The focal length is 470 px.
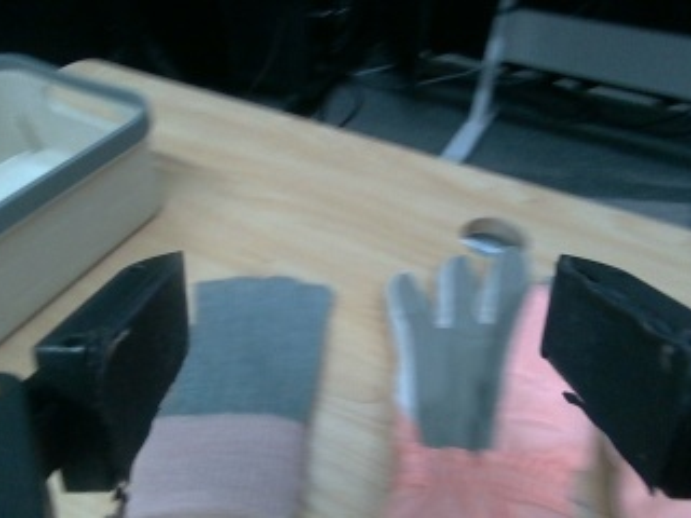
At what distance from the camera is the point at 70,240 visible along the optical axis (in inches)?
11.83

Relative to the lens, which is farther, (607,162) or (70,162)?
(607,162)

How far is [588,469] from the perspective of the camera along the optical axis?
252 mm

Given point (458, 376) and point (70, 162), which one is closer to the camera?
point (458, 376)

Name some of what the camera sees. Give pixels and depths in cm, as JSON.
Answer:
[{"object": "pink padded glove", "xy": [467, 432], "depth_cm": 22.0}]

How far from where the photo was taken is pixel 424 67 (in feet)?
6.335

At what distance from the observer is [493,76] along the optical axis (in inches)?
59.81

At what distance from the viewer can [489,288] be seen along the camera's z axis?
302 mm

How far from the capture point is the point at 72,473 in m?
0.064

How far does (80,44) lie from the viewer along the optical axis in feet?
3.920

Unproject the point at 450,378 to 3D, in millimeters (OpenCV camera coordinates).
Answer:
(54, 62, 245)

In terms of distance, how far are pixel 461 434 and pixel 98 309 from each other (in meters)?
0.191

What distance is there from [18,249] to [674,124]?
202.7cm

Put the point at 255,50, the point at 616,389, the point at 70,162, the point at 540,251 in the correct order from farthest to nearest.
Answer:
1. the point at 255,50
2. the point at 540,251
3. the point at 70,162
4. the point at 616,389

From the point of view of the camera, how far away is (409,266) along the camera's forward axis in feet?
1.148

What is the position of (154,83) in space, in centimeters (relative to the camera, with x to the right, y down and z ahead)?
(-22.6, -20.8, 54.1)

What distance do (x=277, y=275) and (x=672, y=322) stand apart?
284 millimetres

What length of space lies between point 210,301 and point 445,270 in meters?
0.157
